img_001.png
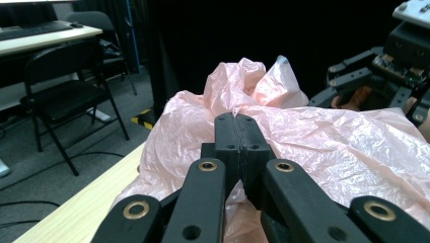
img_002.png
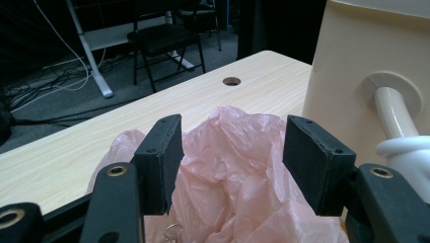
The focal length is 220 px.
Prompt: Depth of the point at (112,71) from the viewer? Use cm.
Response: 204cm

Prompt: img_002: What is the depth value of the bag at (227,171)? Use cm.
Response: 24cm

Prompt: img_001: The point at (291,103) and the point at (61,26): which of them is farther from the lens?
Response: The point at (61,26)

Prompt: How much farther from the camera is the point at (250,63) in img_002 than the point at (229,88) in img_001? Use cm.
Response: 52cm

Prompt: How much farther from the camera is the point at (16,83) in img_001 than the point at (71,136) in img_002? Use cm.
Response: 117cm

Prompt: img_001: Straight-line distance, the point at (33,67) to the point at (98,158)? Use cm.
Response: 71cm

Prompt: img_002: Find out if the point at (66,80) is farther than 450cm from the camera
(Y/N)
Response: N

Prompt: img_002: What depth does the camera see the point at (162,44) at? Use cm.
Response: 141cm

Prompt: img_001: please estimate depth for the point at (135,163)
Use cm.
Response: 63cm

